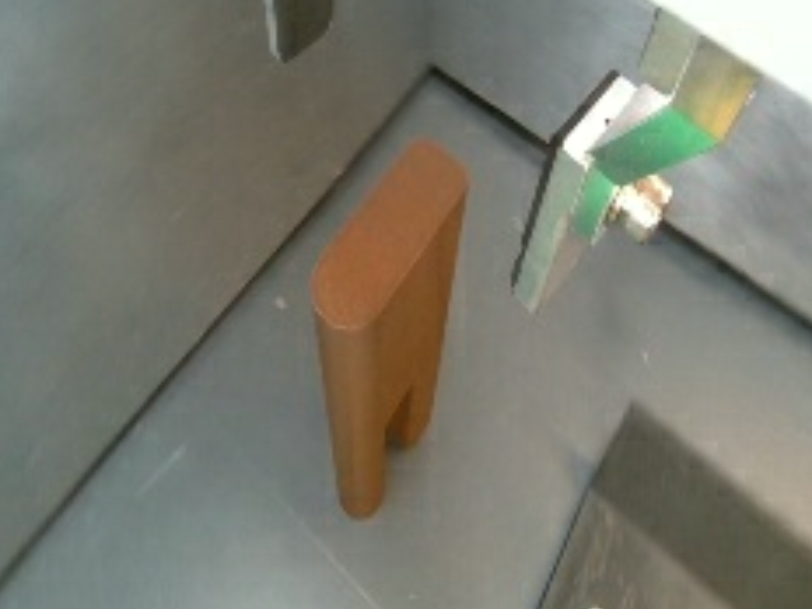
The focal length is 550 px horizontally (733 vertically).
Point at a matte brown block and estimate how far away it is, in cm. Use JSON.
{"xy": [383, 285], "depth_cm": 16.5}
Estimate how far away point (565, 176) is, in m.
0.110
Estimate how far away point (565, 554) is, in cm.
26.7
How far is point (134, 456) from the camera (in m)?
0.296
